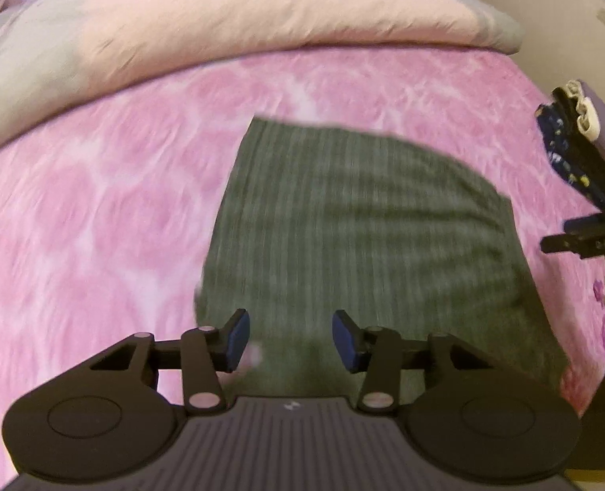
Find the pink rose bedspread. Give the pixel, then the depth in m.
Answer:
(99, 229), 0.265 m

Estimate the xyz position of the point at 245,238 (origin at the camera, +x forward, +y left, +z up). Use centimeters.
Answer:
(28.5, 5.6, 0.6)

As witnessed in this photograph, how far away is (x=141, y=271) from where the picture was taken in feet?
0.839

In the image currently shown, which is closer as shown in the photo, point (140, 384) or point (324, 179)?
point (140, 384)

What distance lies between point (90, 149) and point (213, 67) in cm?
22.3

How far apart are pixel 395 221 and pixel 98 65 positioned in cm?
46.0

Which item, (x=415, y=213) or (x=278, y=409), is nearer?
(x=278, y=409)

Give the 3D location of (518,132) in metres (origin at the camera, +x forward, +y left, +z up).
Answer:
(0.460, -0.447, 0.232)

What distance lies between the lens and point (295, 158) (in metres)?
0.332

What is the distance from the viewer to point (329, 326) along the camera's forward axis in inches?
9.86

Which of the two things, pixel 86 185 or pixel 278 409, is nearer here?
pixel 278 409

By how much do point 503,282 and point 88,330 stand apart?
1.433 ft

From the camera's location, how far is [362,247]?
0.966ft

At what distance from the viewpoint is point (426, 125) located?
400 mm

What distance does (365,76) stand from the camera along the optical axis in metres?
0.431

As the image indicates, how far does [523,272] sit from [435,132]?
0.787ft

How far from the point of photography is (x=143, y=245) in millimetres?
267

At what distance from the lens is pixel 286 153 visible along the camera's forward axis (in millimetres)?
333
